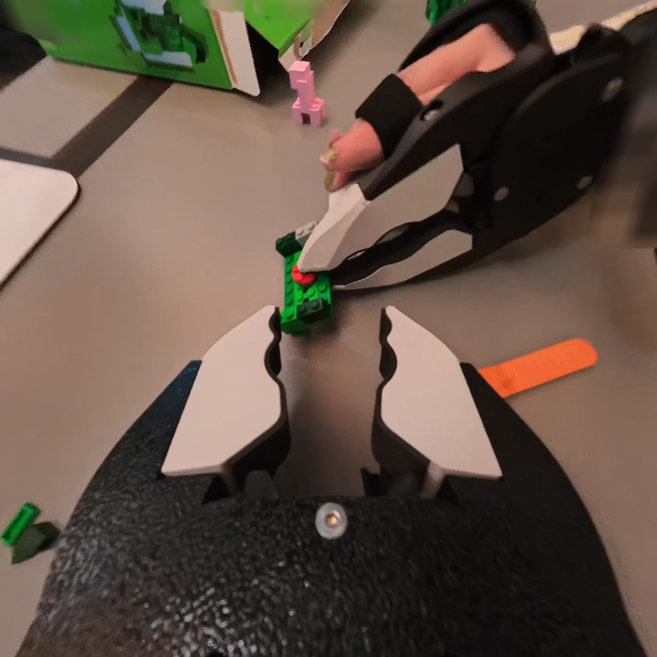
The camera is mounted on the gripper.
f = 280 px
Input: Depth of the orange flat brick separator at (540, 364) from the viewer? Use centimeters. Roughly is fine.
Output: 14 cm
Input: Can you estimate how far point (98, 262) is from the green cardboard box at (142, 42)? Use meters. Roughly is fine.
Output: 0.24 m
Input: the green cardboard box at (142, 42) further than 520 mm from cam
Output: no
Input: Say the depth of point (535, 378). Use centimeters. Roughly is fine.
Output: 14 cm
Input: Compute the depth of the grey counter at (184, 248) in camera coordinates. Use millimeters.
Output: 200 mm
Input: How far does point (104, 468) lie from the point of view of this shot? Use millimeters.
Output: 61 mm
